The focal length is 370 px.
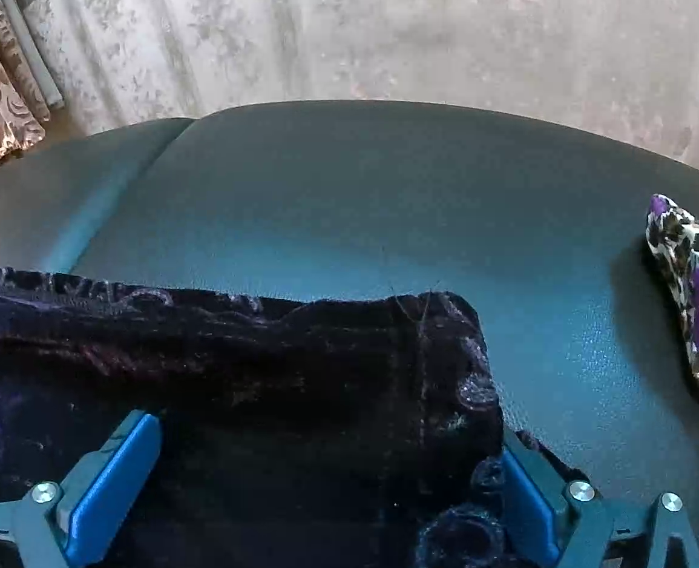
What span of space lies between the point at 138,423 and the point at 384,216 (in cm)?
14.6

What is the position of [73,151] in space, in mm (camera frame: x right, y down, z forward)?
(-307, -156, 315)

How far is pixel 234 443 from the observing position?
0.112 m

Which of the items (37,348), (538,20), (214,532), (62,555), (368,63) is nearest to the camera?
(62,555)

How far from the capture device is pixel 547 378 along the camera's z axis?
125mm

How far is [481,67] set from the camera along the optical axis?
1.163ft

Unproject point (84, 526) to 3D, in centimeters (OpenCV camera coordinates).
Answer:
(-5.8, 5.4, 5.3)

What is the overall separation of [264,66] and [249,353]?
0.428m

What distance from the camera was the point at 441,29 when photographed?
1.088ft

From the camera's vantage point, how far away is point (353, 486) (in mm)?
103

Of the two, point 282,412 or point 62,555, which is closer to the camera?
point 62,555

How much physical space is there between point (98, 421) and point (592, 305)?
21.8 centimetres

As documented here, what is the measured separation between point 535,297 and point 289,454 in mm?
119

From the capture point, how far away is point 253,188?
0.700ft

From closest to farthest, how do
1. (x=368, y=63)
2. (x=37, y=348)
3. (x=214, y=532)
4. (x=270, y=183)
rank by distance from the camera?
(x=214, y=532) < (x=37, y=348) < (x=270, y=183) < (x=368, y=63)

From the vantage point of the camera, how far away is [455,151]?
0.223 metres

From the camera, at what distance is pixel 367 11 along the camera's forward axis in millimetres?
334

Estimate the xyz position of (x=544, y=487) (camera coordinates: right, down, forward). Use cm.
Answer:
(4.9, 4.8, 7.2)

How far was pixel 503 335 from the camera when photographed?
13.9cm

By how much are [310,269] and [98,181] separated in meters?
0.224

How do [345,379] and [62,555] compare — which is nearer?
[62,555]

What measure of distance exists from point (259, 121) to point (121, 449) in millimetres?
262

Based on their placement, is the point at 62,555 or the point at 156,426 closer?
the point at 62,555
